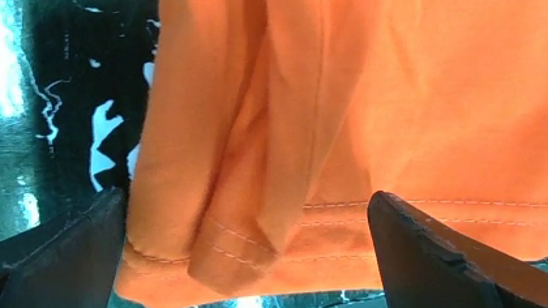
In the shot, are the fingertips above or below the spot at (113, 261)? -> Above
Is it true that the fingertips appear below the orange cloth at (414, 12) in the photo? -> Yes
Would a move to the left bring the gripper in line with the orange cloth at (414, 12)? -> No
